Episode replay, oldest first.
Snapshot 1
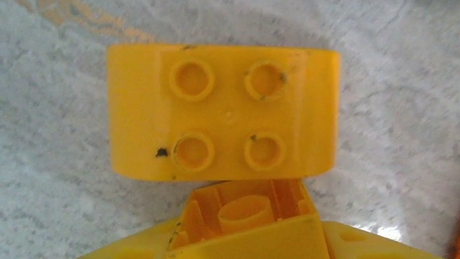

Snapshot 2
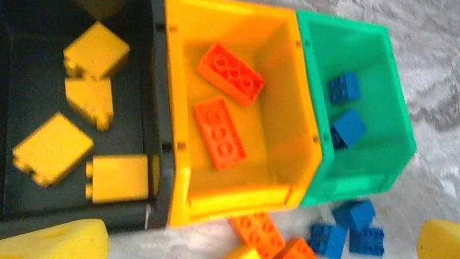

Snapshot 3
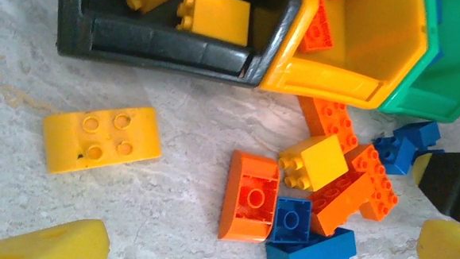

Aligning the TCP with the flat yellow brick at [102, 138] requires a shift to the left.
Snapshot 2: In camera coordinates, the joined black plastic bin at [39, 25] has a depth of 24.7 cm.
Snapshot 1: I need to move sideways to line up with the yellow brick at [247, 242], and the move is 0.3 cm left.
